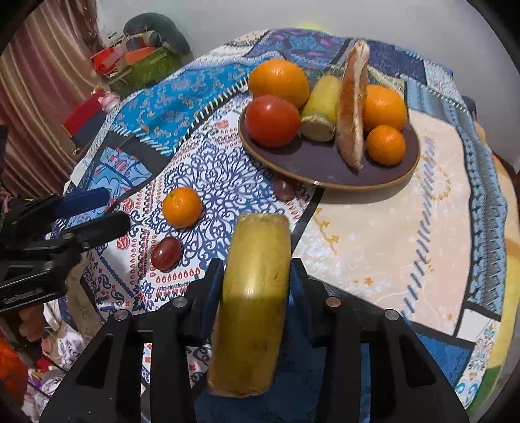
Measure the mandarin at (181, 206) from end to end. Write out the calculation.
Real size ≈ 3.4 cm
Opposite edges: (172, 189), (192, 226)
Size in the image = √((192 - 172)² + (226 - 189)²) = 42 px
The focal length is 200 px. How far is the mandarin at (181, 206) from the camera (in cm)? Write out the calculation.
Distance = focal length × real size / size in the image = 200 × 3.4 / 42 = 16.2 cm
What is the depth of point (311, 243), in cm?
13.6
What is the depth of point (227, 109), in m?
0.228
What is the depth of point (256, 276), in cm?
9.7
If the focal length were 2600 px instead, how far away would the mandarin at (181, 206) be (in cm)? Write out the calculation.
Distance = focal length × real size / size in the image = 2600 × 3.4 / 42 = 210.5 cm
